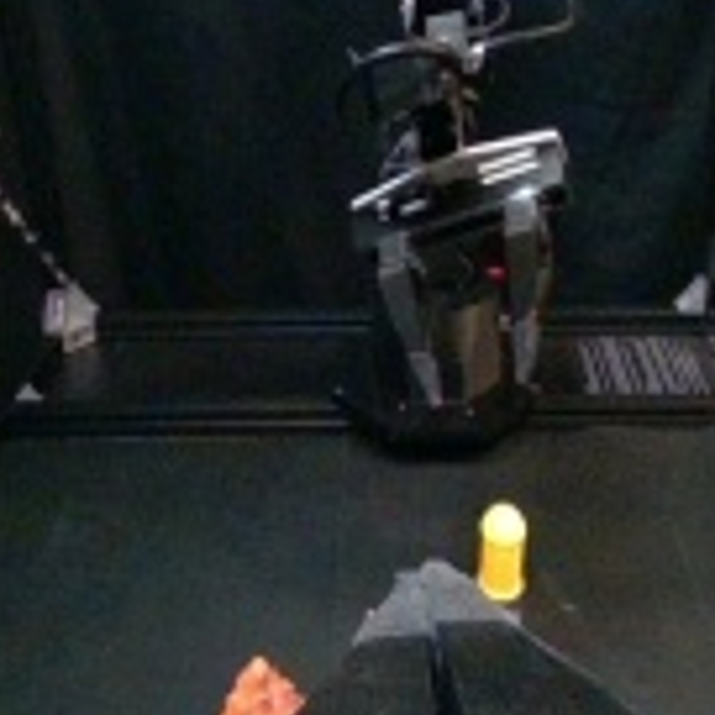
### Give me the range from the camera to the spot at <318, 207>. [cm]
103.1cm.

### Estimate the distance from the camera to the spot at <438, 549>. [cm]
68.0cm.

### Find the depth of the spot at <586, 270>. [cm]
103.5cm.

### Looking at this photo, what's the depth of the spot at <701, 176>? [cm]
99.1cm.

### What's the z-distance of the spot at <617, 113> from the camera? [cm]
98.0cm.

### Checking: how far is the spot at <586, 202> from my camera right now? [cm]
101.2cm.

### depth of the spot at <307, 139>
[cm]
101.0cm.

